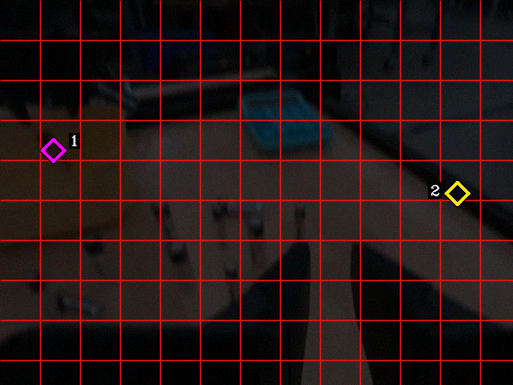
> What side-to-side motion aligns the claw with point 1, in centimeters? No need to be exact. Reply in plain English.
The arm's lateral step to align the jaws with point 1 is 29cm to the left.
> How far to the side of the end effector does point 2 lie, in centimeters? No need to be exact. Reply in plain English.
The side offset from the fingertips to point 2 works out to 16cm to the right.
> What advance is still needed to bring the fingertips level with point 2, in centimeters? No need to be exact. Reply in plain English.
Only counting the approach direction, point 2 is forward of the fingertip plane by 25cm.
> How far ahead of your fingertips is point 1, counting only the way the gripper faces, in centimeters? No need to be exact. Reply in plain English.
Looking down the gripper's axis, the fingertips are behind point 1 by 29cm.
